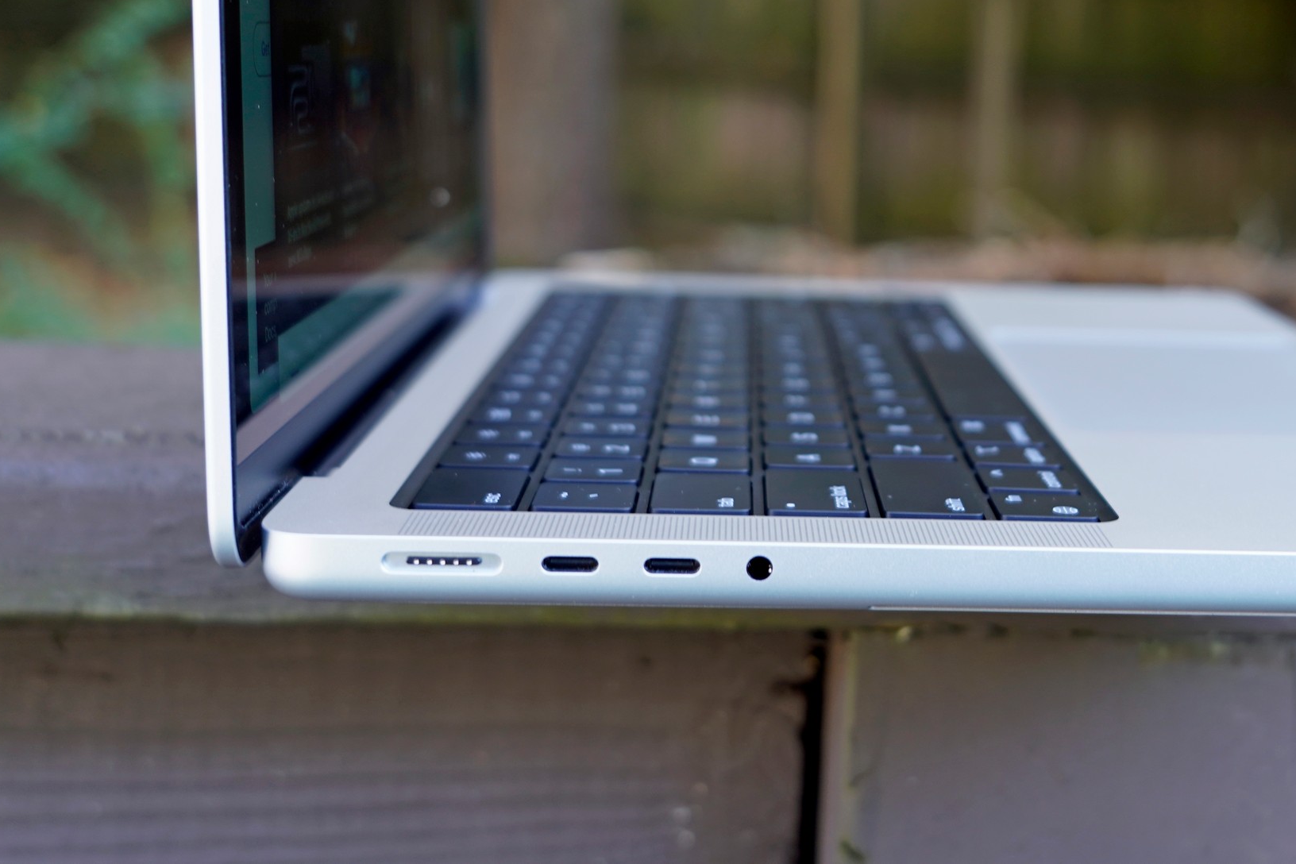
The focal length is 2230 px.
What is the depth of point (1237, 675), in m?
0.418
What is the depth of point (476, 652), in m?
0.425
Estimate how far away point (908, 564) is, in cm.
39.2
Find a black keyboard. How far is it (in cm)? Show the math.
Position in the image: (749, 418)
Edge pixels: (463, 412), (1047, 430)
Span in the image = sqrt((1047 - 463)^2 + (430 - 412)^2) = 584 px
True span ≈ 11.2 cm
Depth = focal length * true span / span in the image = 2230 * 11.2 / 584 = 42.8 cm
